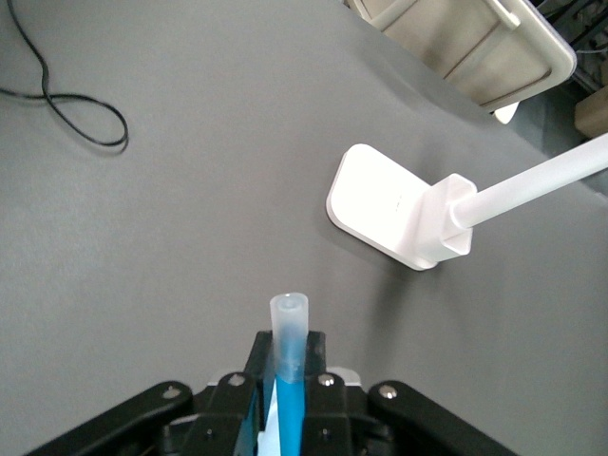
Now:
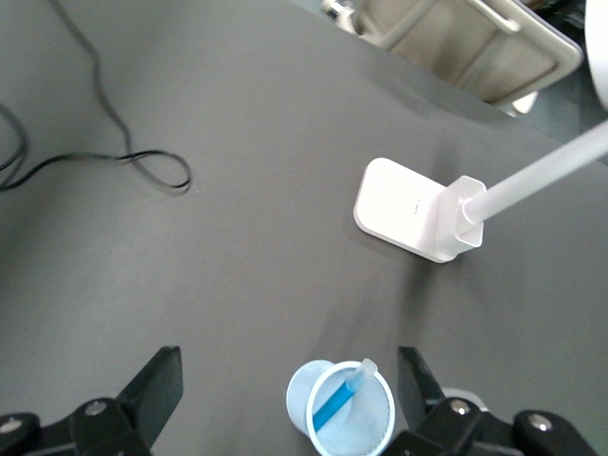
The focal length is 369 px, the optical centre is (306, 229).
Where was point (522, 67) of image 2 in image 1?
[514, 72]
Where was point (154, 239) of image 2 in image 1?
[68, 209]
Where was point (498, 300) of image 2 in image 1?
[475, 317]
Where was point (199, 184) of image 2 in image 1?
[138, 147]
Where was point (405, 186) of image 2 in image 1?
[386, 179]
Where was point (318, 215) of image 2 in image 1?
[285, 201]
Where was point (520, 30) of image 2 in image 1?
[518, 27]
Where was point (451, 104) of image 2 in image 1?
[441, 97]
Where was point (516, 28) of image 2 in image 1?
[517, 23]
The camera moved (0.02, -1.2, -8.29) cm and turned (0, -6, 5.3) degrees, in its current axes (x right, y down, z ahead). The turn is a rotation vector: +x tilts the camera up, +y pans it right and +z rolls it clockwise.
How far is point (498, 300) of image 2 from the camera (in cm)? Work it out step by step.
In image 1: (475, 317)
Lens distortion: small
Without the rotation = (475, 317) rotated by (0, 6, -5.3) degrees = (532, 303)
Disparity in x = 532 - 498 = 34 px
Pixels from centre = 532 - 306 = 226 px
Depth = (focal length * move right - pixels from centre * move ahead) / disparity = (369 * 0.02 - 226 * (-8.29)) / 34 = (7.38 - (-1873.54)) / 34 = 1880.92 / 34 = 55.3 cm
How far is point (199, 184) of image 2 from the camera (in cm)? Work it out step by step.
In image 1: (138, 147)
Lens distortion: small
Without the rotation = (138, 147) rotated by (0, 6, -5.3) degrees = (176, 164)
Disparity in x = 176 - 199 = -23 px
Pixels from centre = 176 - 306 = -130 px
Depth = (focal length * move right - pixels from centre * move ahead) / disparity = (369 * 0.02 - (-130) * (-8.29)) / (-23) = (7.38 - 1077.7) / (-23) = -1070.32 / (-23) = 46.5 cm
